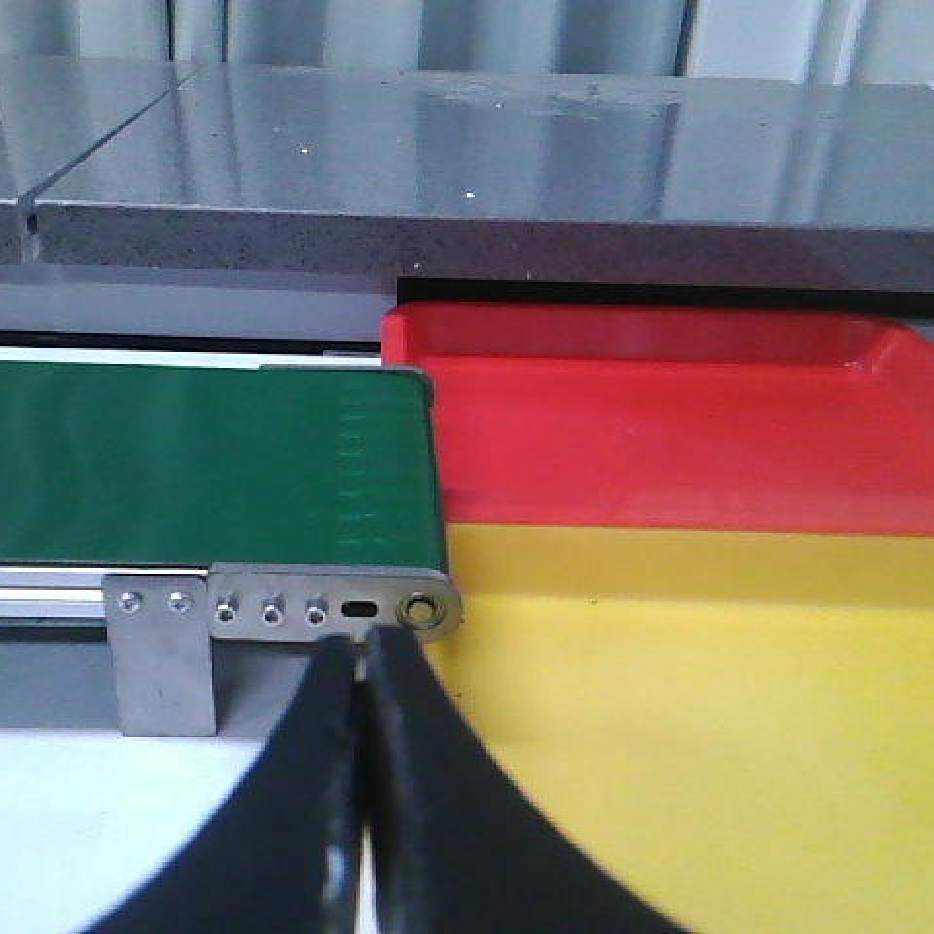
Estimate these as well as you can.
Hit the yellow tray at (740, 711) from its left side, as seen in the image: would it move toward the picture's middle? Answer: No
Suppose I mirror this picture across its horizontal axis. Would the yellow tray at (740, 711) then appear on the left or right? Answer: Right
